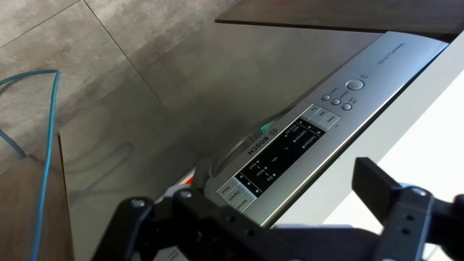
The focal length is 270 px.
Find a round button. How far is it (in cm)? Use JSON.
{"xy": [355, 85], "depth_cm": 37.4}
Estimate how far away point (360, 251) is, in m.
0.085
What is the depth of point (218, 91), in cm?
53.1
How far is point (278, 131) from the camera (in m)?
0.364
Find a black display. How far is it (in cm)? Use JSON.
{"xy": [280, 157], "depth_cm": 33.4}
